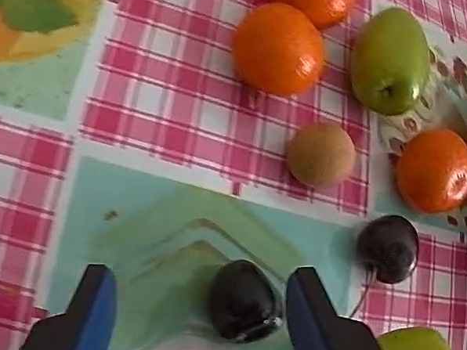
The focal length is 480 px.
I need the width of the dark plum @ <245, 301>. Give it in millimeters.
Just about 23 mm.
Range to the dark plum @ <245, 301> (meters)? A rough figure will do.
The depth is 0.15 m.
